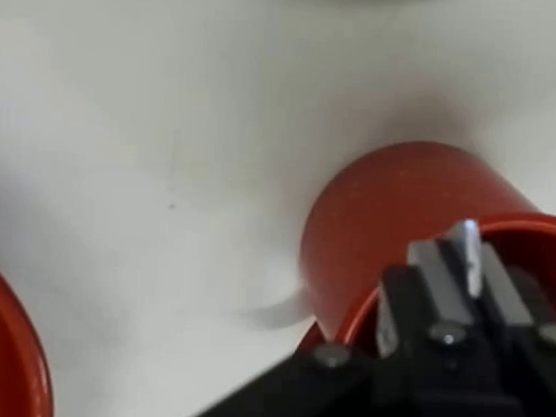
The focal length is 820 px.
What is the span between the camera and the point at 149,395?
30.8 centimetres

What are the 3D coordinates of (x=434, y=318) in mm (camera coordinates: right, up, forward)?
(27, -19, 138)

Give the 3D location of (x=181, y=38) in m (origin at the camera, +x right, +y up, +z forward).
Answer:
(-0.030, 0.054, 0.257)

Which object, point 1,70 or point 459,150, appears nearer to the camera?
point 1,70

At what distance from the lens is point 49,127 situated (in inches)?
10.34

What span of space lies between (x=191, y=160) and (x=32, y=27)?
0.065m

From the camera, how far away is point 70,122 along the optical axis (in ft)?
0.864

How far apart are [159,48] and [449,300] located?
0.149 m

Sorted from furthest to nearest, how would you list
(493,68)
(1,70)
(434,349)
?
(493,68), (1,70), (434,349)

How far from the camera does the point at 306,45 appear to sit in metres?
0.264

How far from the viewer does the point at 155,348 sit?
0.300 m

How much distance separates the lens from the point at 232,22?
0.846 ft

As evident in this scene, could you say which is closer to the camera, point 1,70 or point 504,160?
point 1,70

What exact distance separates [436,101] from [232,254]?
8.9 centimetres

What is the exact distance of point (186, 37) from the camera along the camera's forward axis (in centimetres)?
25.8

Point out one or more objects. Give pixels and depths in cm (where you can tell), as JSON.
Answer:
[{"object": "slim silver metal spoon", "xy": [470, 247], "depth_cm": 16.1}, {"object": "small bright red cup", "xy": [383, 217]}]

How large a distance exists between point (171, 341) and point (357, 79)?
11.7 cm

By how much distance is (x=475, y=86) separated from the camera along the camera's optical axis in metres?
0.277
